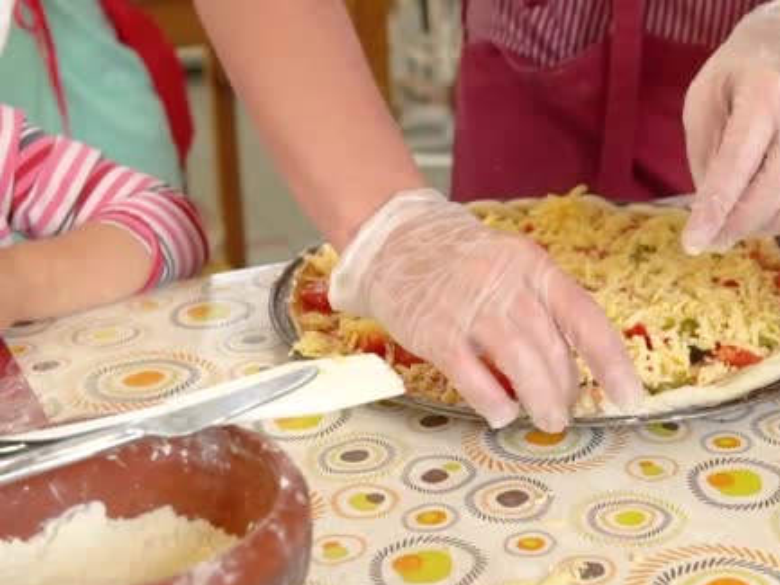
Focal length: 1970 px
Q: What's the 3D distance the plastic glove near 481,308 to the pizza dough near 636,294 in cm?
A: 18 centimeters
